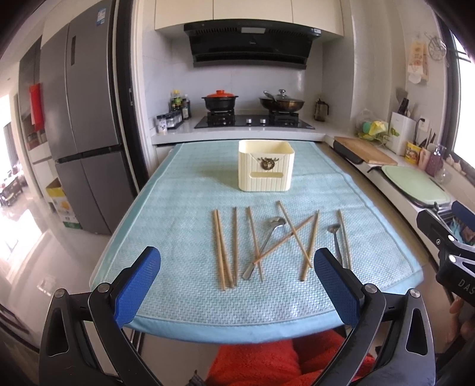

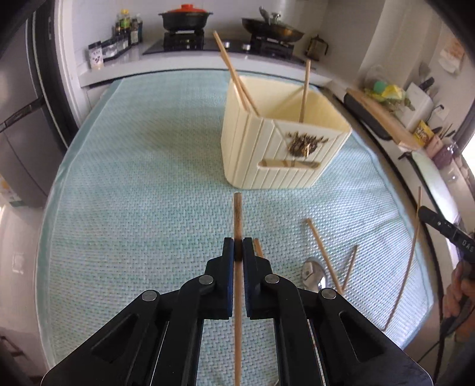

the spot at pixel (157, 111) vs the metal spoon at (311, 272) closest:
the metal spoon at (311, 272)
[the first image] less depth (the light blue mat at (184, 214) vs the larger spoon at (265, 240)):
the larger spoon
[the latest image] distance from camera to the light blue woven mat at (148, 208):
235 millimetres
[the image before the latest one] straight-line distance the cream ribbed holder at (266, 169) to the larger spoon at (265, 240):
213 millimetres
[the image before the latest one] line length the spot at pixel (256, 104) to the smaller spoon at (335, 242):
1331 millimetres
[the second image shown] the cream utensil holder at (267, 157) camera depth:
222 millimetres
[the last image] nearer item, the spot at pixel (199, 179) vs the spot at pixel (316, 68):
the spot at pixel (199, 179)
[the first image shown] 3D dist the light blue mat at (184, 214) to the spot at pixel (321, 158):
663 millimetres
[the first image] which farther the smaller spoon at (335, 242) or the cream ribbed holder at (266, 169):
the cream ribbed holder
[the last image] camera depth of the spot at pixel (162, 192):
253 millimetres
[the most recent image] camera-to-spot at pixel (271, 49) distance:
651 millimetres
